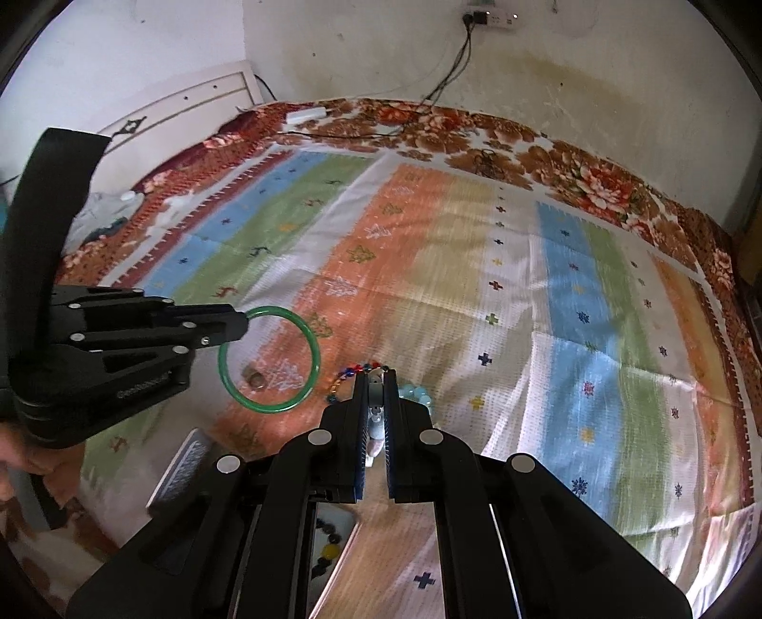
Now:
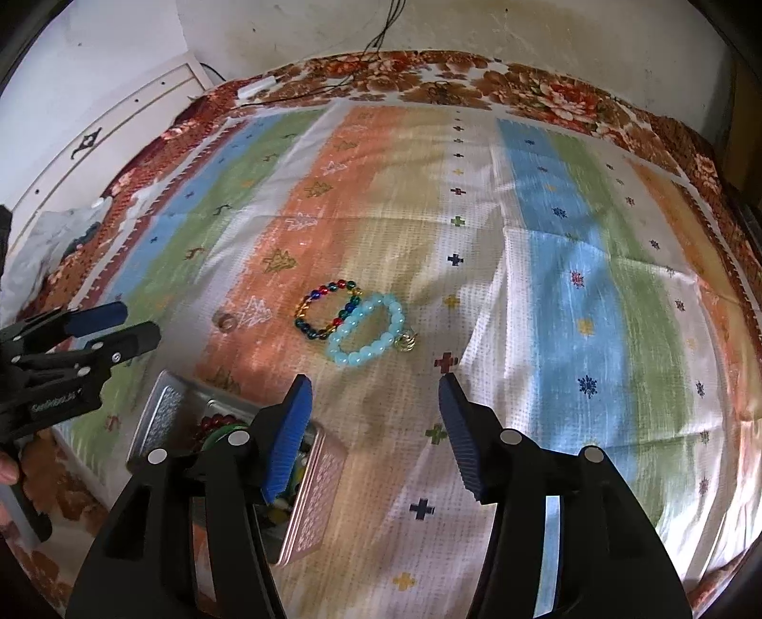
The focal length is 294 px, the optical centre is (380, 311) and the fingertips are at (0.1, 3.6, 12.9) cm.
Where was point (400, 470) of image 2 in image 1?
[411, 547]
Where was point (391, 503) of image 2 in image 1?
[399, 573]
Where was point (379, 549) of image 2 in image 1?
[382, 609]
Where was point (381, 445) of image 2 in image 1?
[396, 525]
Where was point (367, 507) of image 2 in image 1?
[376, 573]
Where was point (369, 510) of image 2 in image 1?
[377, 576]
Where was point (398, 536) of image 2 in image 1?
[400, 600]
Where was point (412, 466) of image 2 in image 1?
[422, 546]
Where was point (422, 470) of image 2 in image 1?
[430, 550]
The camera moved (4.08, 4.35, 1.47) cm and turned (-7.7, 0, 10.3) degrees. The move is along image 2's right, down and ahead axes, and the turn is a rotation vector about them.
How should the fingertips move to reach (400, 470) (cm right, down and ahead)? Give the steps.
Match in image 1: (411, 547)
Lens distortion: too large to triangulate
Depth by eye ≈ 18.4 cm
Right of the camera ≈ 1.4 cm
Down from the camera ≈ 11.1 cm
From the fingertips = (right, down, depth) − fingertips = (1.4, 11.1, 18.4) − (0.1, 3.6, 12.9) = (1.3, 7.5, 5.5) cm
If I closed now, would that point be between the fingertips? no
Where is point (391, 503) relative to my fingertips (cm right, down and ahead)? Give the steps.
Match in image 1: (399, 573)
Lens distortion: too large to triangulate
Depth by eye ≈ 17.0 cm
Right of the camera ≈ 0.8 cm
Down from the camera ≈ 13.1 cm
From the fingertips = (right, down, depth) − fingertips = (0.8, 13.1, 17.0) − (0.1, 3.6, 12.9) = (0.7, 9.5, 4.1) cm
If I closed now, would that point be between the fingertips? no
